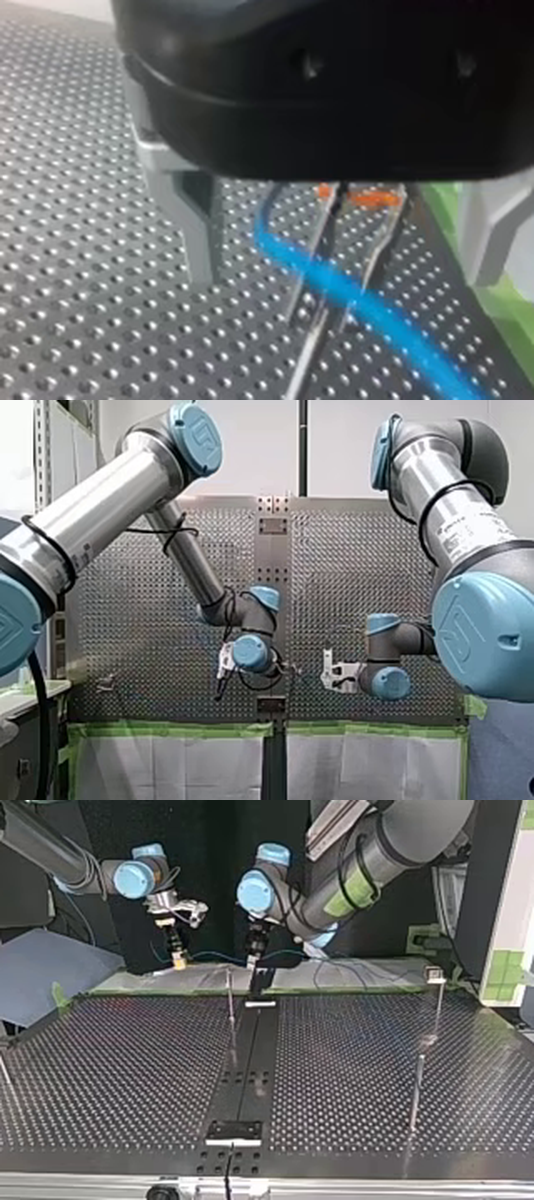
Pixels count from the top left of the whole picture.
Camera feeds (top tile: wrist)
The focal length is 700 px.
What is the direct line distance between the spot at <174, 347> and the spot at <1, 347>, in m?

0.089

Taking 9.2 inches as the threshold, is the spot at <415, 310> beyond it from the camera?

Yes

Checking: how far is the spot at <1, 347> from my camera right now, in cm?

35.8

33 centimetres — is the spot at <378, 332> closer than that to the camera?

No

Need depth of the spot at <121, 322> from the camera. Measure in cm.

39.6

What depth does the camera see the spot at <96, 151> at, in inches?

22.2

